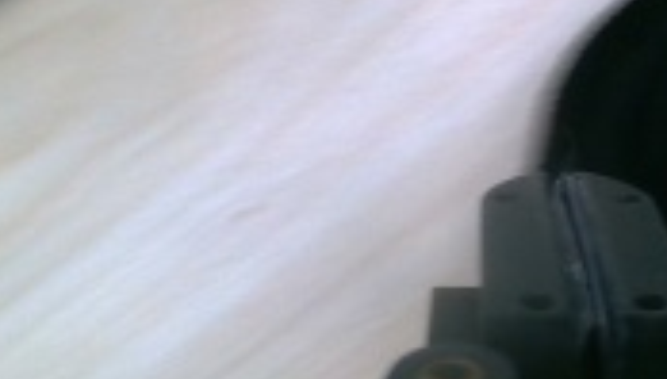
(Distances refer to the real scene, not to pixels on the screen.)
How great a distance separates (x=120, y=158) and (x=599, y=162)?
0.081 m

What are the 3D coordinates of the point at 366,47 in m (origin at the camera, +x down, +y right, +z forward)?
(-0.025, 0.006, 0.147)

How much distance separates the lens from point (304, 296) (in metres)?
0.144

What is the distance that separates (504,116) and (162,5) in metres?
0.062

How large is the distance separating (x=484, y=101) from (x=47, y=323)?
8.3cm

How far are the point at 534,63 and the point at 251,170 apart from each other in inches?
2.07

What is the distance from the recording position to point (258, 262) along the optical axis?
0.146 metres

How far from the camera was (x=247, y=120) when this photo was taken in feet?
0.486

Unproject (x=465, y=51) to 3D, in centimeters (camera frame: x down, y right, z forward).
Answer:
(-2.4, 2.3, 14.5)

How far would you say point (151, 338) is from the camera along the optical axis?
147 millimetres

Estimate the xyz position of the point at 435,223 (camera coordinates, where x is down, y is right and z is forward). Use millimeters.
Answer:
(6, 18, 143)

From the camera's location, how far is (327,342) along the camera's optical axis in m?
0.143

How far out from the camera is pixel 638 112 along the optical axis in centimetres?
12.0

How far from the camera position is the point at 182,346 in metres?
0.146

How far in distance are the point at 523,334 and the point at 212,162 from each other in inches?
3.31

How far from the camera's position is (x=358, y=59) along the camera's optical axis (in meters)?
0.147

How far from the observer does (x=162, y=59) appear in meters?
0.151

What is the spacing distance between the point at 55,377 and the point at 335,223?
5.3 centimetres
